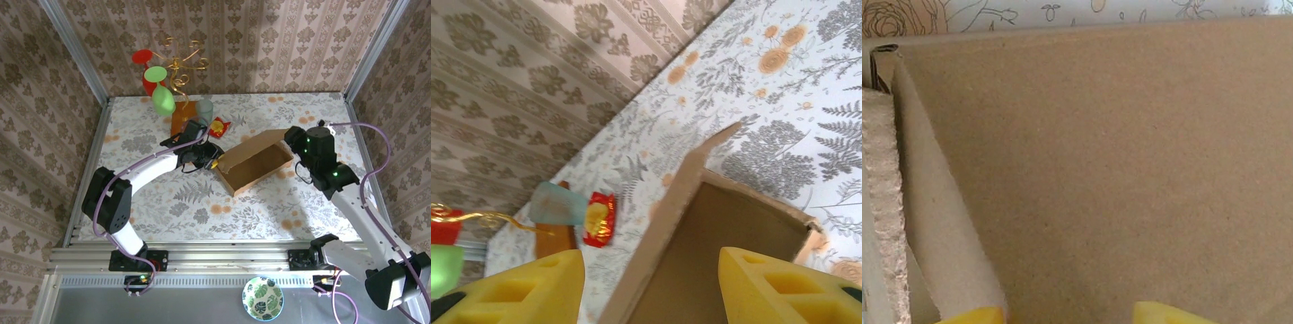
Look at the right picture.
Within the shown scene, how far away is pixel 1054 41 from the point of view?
0.144m

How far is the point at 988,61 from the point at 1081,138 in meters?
0.035

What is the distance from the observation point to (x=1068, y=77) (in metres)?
0.140

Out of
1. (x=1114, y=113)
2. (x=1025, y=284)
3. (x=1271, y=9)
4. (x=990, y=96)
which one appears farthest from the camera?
(x=1271, y=9)

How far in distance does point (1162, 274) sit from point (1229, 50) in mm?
117

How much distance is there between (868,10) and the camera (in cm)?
14.2

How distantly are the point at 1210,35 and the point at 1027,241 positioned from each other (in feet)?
0.441

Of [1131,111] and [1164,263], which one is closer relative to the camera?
[1164,263]

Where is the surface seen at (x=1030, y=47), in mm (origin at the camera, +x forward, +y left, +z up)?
(138, 15, 36)

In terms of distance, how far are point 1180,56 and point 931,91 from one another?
10.3 cm

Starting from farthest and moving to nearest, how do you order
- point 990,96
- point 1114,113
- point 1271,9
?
point 1271,9 → point 1114,113 → point 990,96

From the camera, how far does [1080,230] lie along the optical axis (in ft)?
0.381

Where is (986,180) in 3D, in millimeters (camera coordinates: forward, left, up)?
(110, 23, -5)

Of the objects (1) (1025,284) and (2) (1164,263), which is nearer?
(1) (1025,284)

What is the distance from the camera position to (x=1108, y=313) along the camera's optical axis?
10.8 centimetres

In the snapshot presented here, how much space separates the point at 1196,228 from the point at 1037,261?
0.057 meters

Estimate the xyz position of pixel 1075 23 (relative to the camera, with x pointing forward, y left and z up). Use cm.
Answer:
(20.3, 0.1, 6.4)

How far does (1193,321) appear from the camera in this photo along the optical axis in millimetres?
81

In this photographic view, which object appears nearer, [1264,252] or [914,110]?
[914,110]

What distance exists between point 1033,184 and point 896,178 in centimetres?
4.5

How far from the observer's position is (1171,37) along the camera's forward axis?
0.585 feet

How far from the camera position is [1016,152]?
0.386 ft

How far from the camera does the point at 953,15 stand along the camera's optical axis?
16.3cm
